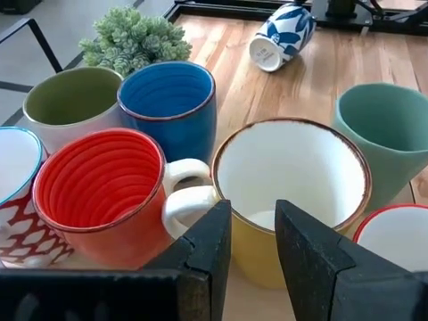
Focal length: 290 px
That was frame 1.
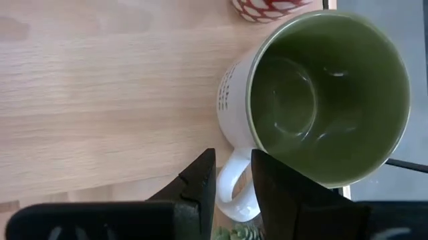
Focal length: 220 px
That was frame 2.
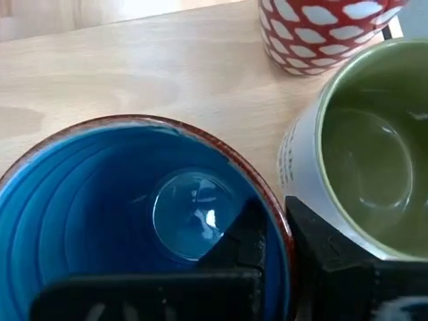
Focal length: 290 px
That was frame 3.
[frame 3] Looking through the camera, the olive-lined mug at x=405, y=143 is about 17.6 centimetres away.
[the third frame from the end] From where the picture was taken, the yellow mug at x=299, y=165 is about 20.5 centimetres away.
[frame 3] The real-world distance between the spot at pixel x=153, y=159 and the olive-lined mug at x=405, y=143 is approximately 15.7 centimetres.
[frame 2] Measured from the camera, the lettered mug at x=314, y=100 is 17.8 centimetres away.
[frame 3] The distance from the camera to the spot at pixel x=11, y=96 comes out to 21.7 centimetres.
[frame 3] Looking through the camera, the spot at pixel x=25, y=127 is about 21.3 centimetres away.
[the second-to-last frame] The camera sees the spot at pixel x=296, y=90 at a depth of 18.3 centimetres.
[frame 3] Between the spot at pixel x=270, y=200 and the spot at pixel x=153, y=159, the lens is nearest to the spot at pixel x=270, y=200.
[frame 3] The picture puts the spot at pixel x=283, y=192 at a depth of 18.7 centimetres.
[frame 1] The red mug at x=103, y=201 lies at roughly 24.5 centimetres from the camera.
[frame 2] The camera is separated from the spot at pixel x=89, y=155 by 17.9 centimetres.
